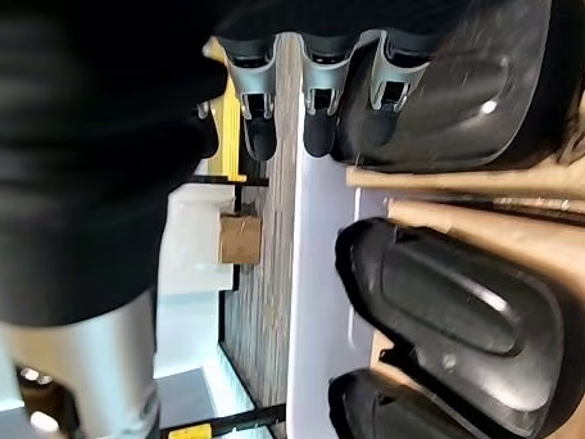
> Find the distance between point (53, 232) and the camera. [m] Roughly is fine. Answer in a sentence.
The camera sees point (53, 232) at a depth of 0.05 metres.
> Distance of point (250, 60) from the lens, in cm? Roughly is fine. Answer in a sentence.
Point (250, 60) has a depth from the camera of 13 centimetres.
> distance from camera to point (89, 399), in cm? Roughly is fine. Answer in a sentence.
From where the picture was taken, point (89, 399) is about 7 centimetres away.
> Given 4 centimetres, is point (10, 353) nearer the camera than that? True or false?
False
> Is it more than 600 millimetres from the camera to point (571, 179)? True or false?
False
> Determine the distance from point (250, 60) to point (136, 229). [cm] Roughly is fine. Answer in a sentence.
The segment joining point (250, 60) and point (136, 229) has a length of 9 centimetres.
